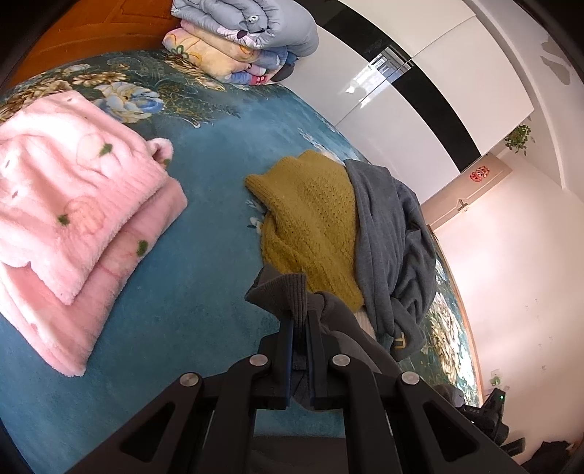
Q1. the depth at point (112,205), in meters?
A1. 0.12

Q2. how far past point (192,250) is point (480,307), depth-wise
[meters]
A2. 1.54

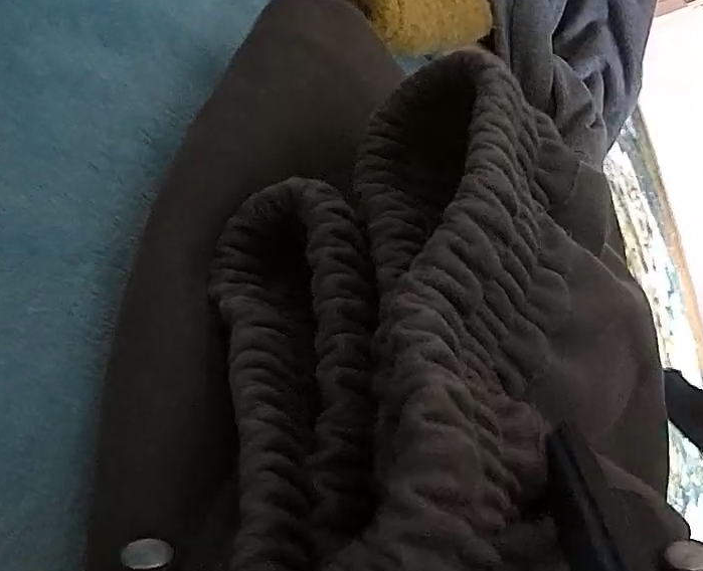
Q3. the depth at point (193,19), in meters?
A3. 0.19

